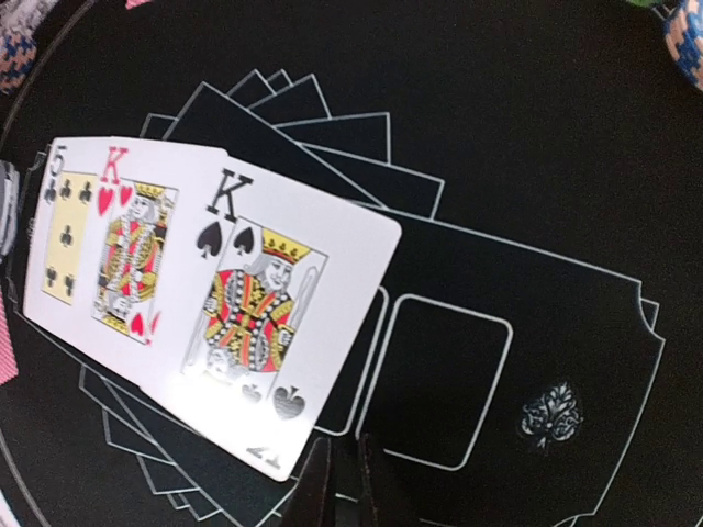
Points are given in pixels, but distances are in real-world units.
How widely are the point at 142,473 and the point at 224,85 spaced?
150 mm

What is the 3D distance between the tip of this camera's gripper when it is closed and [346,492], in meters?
0.020

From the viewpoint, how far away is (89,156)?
0.133m

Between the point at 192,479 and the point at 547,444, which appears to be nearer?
the point at 547,444

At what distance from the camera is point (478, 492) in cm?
9.2

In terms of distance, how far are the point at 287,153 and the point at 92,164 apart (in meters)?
0.091

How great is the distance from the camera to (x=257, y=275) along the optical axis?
0.365 feet

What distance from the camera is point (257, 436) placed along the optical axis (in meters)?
0.108

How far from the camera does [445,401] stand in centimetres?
9.7

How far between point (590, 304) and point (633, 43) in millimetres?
90

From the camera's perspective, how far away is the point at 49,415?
0.440 ft

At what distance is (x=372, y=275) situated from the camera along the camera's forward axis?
103 millimetres

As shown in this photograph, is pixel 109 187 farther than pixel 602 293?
Yes

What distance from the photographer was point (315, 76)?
0.111 metres

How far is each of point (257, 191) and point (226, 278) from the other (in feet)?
0.093

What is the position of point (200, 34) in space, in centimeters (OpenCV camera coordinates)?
(-5.6, -8.9, 12.4)

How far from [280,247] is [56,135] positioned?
13.8 cm

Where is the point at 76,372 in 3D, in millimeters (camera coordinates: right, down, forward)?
(-113, 48, 129)

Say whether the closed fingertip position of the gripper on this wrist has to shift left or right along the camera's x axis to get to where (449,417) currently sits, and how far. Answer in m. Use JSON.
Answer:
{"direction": "right", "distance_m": 0.029}

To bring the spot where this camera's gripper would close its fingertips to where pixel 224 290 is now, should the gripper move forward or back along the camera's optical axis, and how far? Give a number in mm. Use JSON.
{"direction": "forward", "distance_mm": 20}

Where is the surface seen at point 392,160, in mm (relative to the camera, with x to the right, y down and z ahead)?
(14, -28, 104)

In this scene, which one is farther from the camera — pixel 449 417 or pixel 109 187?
pixel 109 187

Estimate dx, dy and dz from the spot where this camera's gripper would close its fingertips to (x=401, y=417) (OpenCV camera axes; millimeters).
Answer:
(15, -8, 5)

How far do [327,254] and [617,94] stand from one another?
0.341 feet

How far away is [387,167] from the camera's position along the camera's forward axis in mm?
104
